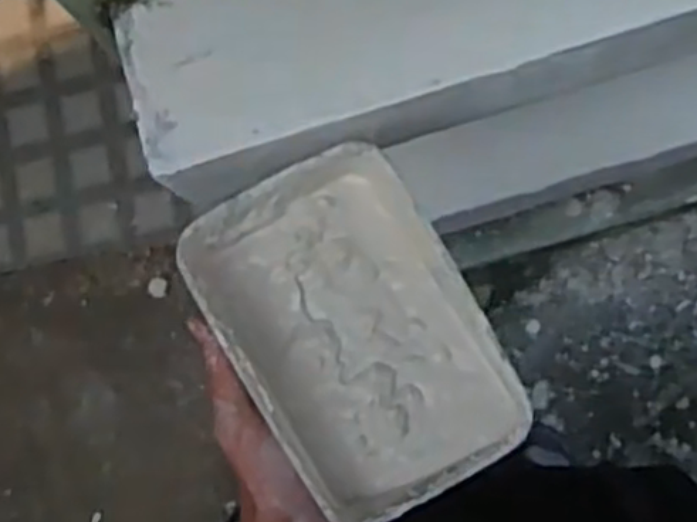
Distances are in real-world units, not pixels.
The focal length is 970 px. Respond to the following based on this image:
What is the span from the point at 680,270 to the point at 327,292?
3.761 ft

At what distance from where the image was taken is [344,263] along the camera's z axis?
0.49 meters

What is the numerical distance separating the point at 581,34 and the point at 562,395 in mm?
1097

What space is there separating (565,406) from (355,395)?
108.6 centimetres

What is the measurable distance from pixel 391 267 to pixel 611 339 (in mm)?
1088

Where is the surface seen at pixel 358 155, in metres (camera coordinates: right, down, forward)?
(0.005, -0.050, 0.476)

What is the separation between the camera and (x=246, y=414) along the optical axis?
1.537 ft

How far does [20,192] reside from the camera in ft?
5.62

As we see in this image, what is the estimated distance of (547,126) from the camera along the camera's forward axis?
78.1 cm

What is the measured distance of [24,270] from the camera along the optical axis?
1.69 metres

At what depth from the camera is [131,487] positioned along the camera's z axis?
1.60 m

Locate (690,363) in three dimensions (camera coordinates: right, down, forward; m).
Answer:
(0.535, 0.163, 1.498)

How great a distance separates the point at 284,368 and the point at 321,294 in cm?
4.2

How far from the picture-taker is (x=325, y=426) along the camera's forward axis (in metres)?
0.48

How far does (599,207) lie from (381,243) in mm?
578

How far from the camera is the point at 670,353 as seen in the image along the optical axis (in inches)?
59.05

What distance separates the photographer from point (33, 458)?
5.360 ft

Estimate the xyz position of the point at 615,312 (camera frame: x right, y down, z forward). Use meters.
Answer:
(0.417, 0.084, 1.505)
